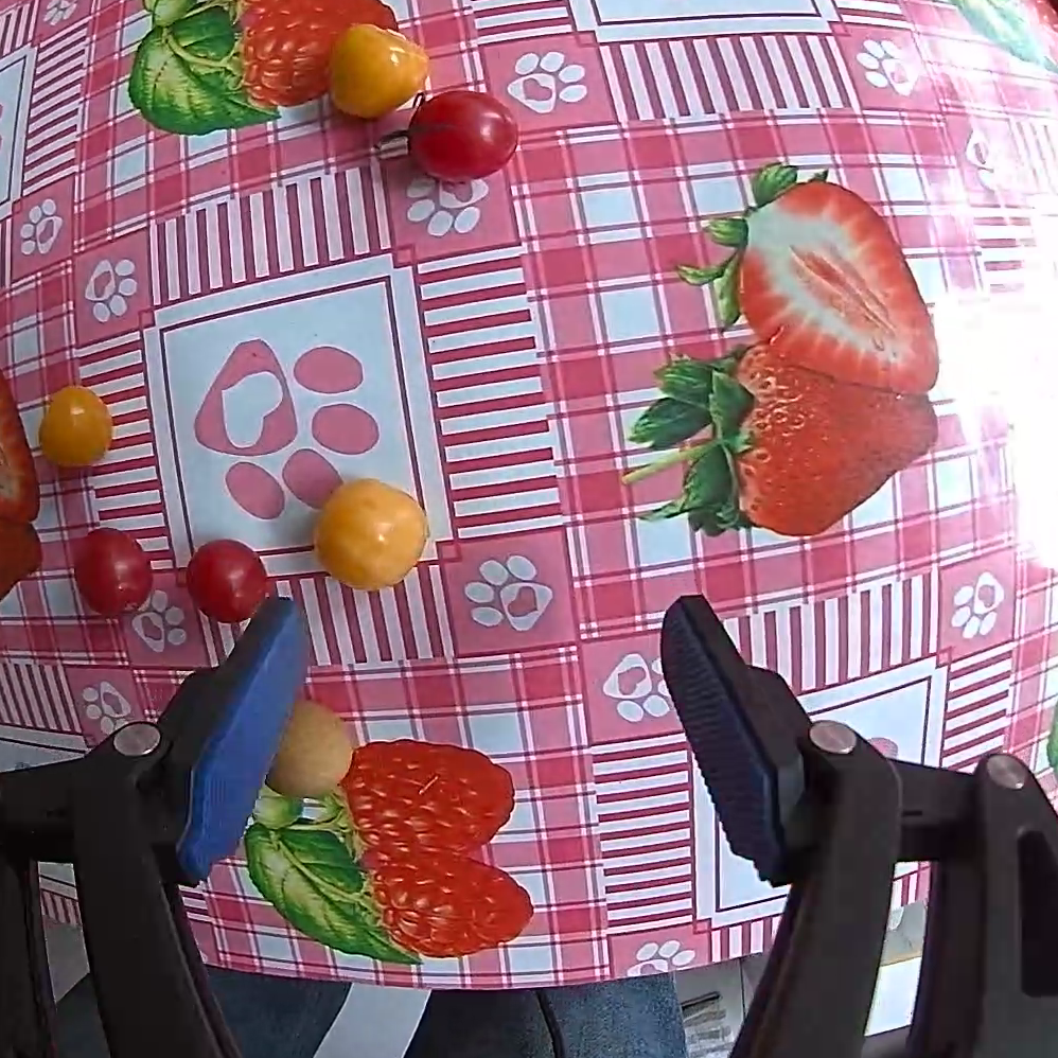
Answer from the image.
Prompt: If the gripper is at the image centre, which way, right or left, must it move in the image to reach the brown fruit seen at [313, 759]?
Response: left

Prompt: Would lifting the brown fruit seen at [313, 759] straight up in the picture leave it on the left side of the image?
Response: yes

